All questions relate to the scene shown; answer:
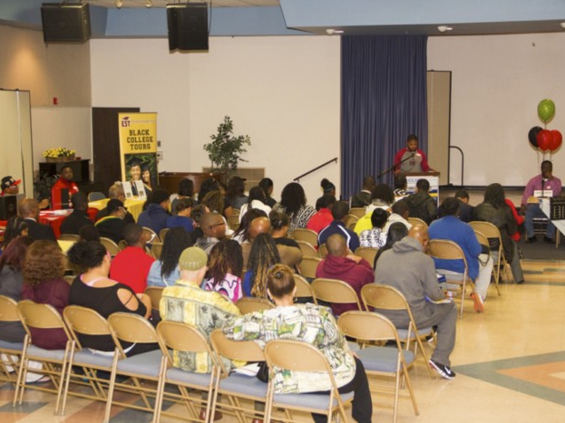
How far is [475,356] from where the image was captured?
6.77 meters

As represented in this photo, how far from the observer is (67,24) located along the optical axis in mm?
12663

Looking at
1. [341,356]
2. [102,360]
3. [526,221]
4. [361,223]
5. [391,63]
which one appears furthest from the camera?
[391,63]

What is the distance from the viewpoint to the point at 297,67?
1609 centimetres

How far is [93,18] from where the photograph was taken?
15.7m

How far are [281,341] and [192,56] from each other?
42.5ft

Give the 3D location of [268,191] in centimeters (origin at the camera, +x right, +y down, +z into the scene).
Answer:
(-18, -27, 1064)

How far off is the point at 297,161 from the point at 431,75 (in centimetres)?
321

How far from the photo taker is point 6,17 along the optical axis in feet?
43.5

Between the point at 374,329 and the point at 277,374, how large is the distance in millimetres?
807

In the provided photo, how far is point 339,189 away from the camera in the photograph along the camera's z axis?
16.2 metres

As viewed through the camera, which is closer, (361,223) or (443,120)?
(361,223)

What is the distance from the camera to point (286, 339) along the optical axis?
4.27 meters

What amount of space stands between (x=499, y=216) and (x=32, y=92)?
29.9 ft

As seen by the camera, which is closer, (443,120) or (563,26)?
(563,26)

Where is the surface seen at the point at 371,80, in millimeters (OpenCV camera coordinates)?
(1748, -2586, 15705)

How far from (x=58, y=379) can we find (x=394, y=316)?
8.41ft

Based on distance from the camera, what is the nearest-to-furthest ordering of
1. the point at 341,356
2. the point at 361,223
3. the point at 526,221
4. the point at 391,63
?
the point at 341,356 < the point at 361,223 < the point at 526,221 < the point at 391,63

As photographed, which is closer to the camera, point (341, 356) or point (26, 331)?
point (341, 356)

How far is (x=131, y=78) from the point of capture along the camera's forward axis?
1656 cm

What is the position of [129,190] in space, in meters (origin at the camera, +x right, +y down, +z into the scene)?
(-2.29, -0.31, 11.96)

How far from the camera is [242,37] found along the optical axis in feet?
53.2

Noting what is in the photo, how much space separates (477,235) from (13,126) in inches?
306
